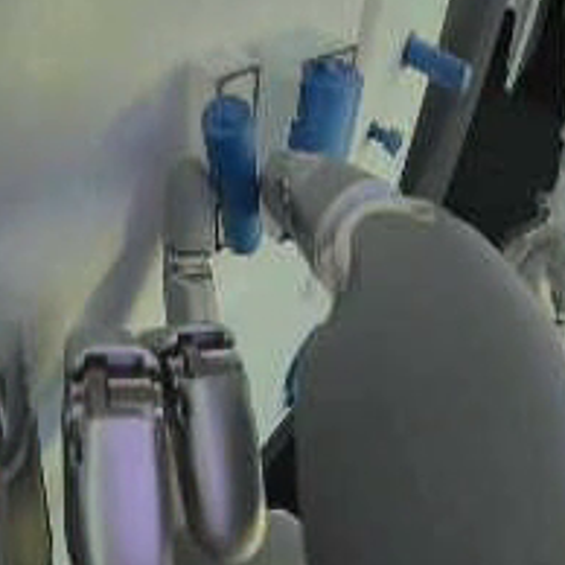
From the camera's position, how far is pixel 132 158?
0.362 ft

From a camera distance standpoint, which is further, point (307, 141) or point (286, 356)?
point (286, 356)

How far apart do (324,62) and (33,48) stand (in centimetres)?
9.9

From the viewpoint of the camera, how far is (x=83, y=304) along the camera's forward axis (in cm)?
11.7

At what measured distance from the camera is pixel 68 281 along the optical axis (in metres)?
0.108

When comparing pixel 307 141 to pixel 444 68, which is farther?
pixel 444 68

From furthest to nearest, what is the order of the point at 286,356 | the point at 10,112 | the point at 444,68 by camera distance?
1. the point at 286,356
2. the point at 444,68
3. the point at 10,112

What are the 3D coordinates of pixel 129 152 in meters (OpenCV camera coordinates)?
(-0.045, -0.031, 0.108)

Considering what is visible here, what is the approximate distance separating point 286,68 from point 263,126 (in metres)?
0.019

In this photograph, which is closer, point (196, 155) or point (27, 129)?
point (27, 129)

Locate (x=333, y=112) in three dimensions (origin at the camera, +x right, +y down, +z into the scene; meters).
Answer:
(0.019, -0.050, 0.138)

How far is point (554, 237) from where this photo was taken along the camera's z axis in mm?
358

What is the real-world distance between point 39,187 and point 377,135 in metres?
0.198

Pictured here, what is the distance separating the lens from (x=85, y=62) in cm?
8.4

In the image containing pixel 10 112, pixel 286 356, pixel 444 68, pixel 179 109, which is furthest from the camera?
pixel 286 356

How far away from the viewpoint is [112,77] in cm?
9.2

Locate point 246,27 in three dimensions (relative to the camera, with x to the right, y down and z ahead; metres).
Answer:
(-0.012, -0.070, 0.124)

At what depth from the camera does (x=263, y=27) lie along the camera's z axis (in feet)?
0.430

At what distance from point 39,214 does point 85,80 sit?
31mm

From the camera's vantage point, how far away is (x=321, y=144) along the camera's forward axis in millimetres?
145

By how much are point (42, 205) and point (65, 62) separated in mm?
31

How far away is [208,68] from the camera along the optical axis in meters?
0.119

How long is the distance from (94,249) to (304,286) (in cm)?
18.1
